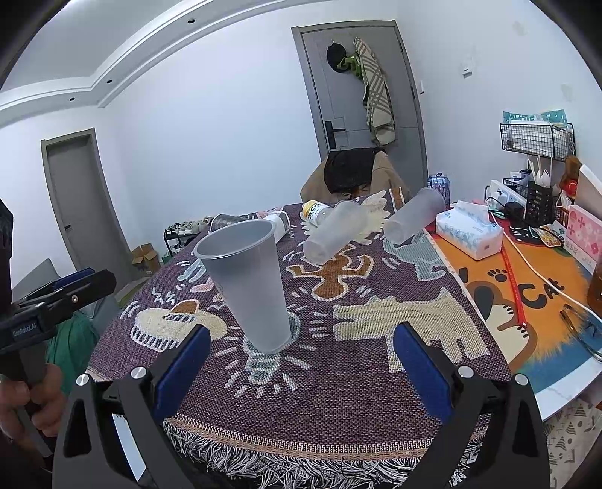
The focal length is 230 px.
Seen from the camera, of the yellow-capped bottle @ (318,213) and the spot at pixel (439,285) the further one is the yellow-capped bottle @ (318,213).
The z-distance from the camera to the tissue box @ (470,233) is 34 centimeters.
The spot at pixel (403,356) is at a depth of 10 centimeters.
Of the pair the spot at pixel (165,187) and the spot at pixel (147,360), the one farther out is the spot at pixel (165,187).
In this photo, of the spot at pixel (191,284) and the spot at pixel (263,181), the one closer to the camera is the spot at pixel (191,284).
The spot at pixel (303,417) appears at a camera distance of 19 centimeters.
